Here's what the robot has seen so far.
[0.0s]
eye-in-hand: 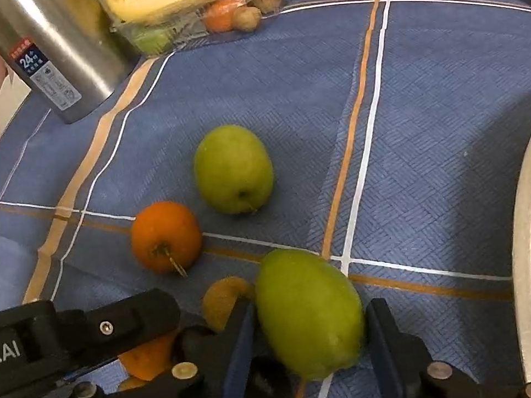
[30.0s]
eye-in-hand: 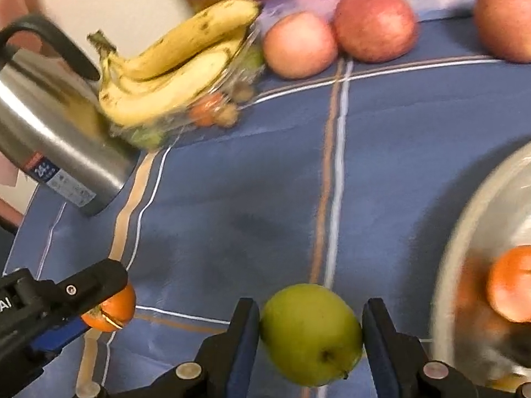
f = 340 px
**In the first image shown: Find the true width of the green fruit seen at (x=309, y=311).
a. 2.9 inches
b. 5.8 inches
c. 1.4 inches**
c

